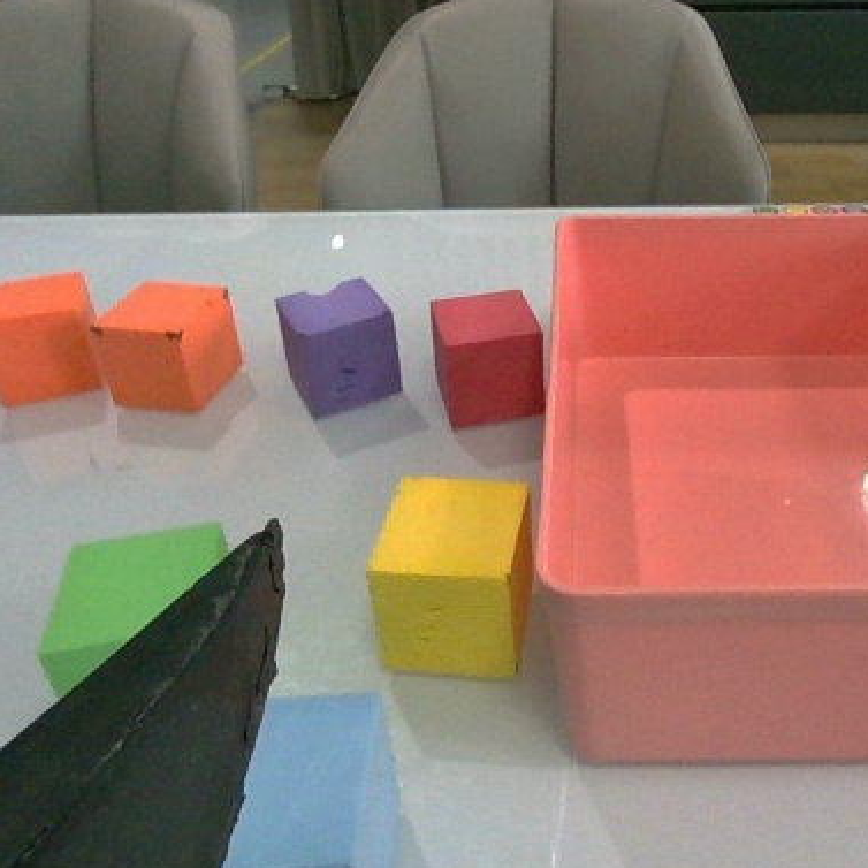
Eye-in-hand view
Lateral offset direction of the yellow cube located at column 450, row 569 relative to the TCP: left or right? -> Left.
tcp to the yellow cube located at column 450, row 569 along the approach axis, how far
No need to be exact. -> 201 millimeters.
